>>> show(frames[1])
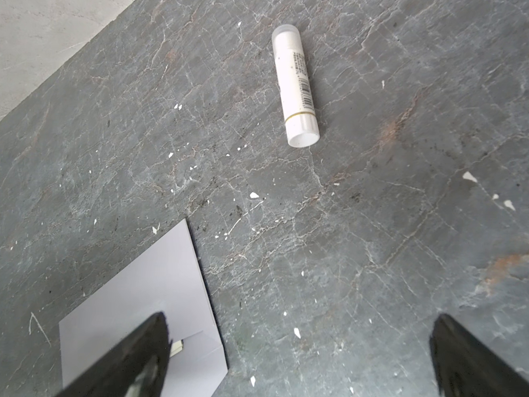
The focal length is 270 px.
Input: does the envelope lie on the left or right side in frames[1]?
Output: left
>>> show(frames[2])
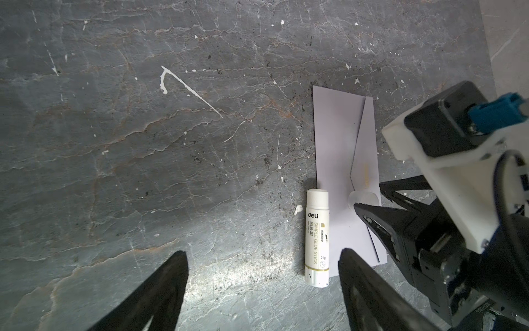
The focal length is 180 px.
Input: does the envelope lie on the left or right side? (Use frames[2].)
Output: right
